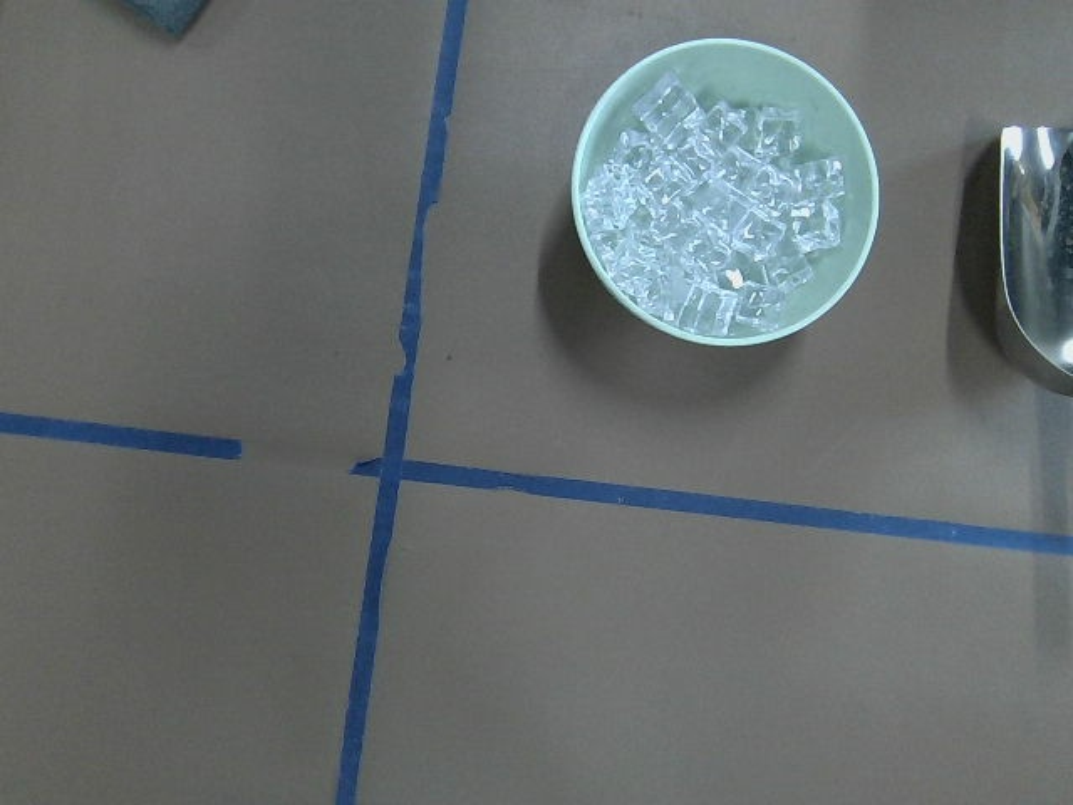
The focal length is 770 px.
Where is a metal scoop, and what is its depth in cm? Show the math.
Position in the image: (1040, 252)
Edge pixels: (1033, 128), (1033, 379)
Size in pixels = 379 - 128 = 251 px
Physical size ~ 13.0 cm
Distance = focal length * physical size / size in pixels = 770 * 13.0 / 251 = 39.9 cm
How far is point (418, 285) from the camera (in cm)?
38.2
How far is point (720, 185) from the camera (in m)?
0.358
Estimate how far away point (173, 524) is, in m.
0.368
